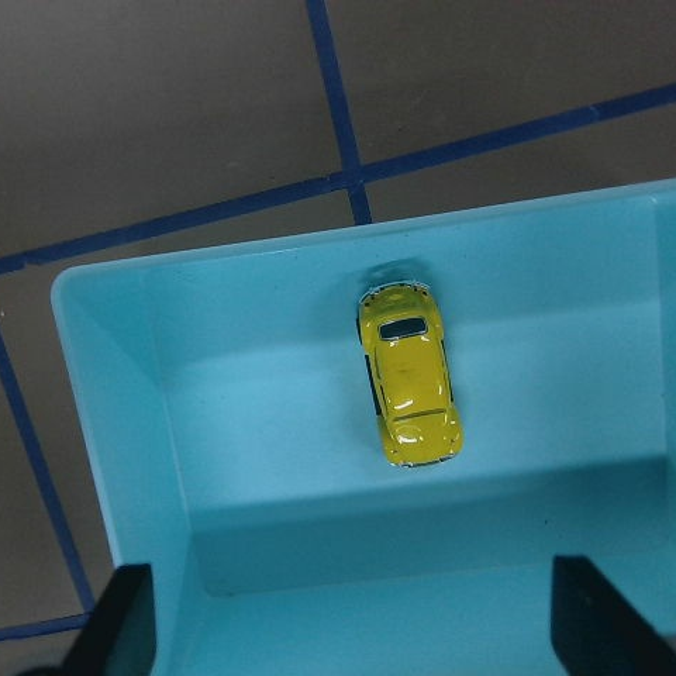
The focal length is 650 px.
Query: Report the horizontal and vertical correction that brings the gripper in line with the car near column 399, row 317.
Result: 4.1 centimetres to the right, 5.1 centimetres up.
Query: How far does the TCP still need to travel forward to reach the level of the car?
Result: 20.2 centimetres.
